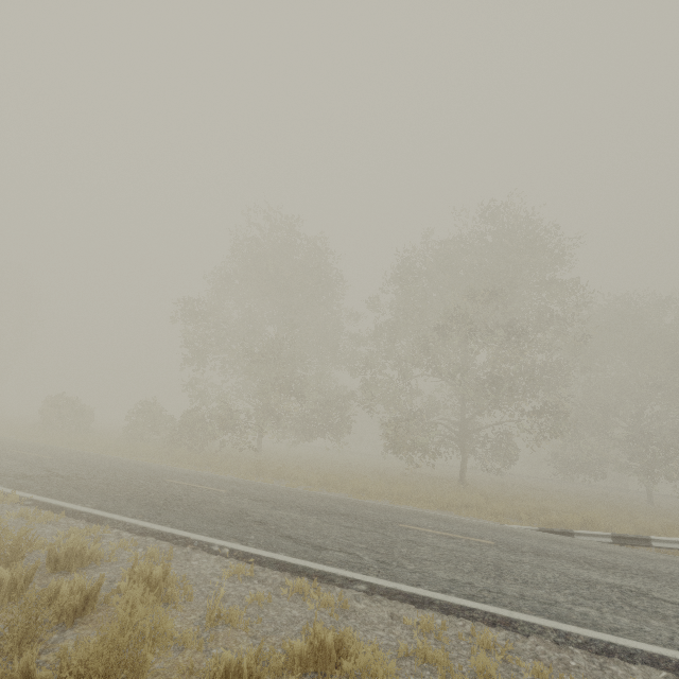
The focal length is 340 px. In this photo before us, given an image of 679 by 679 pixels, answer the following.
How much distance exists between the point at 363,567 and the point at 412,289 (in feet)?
51.6

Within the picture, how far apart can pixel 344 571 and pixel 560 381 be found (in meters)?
23.7

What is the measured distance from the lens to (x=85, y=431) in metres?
25.1

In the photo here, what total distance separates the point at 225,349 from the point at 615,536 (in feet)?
73.9

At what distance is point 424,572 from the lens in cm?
581

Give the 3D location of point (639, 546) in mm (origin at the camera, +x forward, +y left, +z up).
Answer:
(11094, -9794, -6778)

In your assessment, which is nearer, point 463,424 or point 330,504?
point 330,504

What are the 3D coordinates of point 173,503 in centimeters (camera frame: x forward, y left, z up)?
(821, 402, -396)

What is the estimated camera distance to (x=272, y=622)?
162 inches

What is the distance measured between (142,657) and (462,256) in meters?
23.2

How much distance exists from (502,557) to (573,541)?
14.4ft

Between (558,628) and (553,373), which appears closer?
(558,628)

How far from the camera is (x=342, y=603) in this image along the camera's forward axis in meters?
4.61

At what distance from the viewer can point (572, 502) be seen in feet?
66.1

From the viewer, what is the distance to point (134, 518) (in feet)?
22.7

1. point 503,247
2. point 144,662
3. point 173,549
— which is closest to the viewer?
point 144,662

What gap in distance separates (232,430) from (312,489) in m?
8.49

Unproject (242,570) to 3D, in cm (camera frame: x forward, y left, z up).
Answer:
(525, 150, -357)

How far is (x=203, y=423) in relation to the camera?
21.5 metres

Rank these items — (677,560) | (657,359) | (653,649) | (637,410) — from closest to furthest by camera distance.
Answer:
(653,649) → (677,560) → (657,359) → (637,410)

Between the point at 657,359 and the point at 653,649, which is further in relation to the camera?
the point at 657,359

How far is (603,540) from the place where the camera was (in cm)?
1044

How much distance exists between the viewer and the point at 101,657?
8.42ft
